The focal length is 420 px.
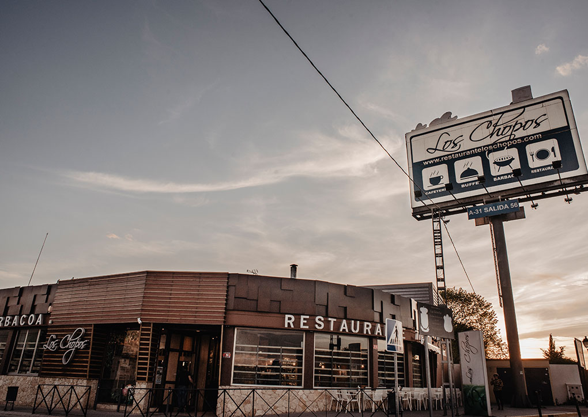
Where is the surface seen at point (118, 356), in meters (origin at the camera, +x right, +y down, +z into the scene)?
(-7.38, 6.24, 17.53)

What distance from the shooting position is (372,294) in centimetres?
1852

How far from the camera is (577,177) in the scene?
22.0m

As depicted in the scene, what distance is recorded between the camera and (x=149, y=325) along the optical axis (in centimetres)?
1589

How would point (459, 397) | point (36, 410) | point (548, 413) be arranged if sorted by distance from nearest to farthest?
1. point (36, 410)
2. point (548, 413)
3. point (459, 397)

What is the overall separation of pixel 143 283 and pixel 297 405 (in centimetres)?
747

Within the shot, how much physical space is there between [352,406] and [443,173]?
16.0 meters

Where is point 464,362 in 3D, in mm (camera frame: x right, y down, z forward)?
(6620, 5972, 16141)

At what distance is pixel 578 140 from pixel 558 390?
15.5m

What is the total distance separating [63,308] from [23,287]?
4.31 m

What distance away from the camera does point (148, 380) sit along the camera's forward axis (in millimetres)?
15227

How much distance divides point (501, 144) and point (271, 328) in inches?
701

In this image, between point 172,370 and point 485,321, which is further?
point 485,321

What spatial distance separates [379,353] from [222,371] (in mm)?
7277

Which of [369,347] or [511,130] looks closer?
[369,347]

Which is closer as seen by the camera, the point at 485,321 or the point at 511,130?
the point at 511,130

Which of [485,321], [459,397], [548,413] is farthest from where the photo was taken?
[485,321]

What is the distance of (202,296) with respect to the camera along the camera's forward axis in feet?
52.3

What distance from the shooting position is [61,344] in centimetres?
1769

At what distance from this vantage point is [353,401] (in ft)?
53.3

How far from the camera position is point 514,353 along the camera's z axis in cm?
2172

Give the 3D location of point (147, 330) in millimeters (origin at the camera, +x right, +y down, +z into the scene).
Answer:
(-5548, 4628, 15820)

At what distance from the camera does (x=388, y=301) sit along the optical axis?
19.3 meters
